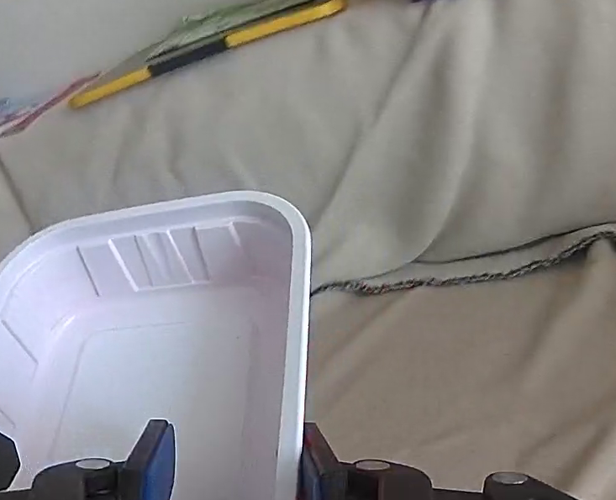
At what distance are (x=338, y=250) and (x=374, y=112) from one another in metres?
0.149

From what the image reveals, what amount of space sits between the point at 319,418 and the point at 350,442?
43mm

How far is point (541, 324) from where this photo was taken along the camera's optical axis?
51.5 cm

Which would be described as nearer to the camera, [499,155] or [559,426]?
[559,426]

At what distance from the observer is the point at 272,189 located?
25.88 inches

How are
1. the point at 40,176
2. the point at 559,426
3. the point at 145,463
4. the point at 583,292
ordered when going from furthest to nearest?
the point at 40,176
the point at 583,292
the point at 559,426
the point at 145,463

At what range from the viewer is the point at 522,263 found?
1.989 feet

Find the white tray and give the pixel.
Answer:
[153, 344]

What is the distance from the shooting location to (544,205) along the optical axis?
0.595 m

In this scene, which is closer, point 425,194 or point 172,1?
point 425,194

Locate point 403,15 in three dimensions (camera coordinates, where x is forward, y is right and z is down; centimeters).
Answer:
(56.5, 9.5, -22.1)

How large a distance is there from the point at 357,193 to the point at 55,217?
37.7 cm

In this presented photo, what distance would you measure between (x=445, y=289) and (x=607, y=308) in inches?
6.56

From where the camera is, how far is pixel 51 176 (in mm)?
717

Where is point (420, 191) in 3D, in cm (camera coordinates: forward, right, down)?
(62.0, 11.2, -5.9)

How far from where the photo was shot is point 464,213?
2.040 ft

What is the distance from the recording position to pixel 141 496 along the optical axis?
93 millimetres

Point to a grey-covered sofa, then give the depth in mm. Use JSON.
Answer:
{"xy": [556, 360], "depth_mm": 470}

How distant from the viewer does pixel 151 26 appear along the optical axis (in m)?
0.840
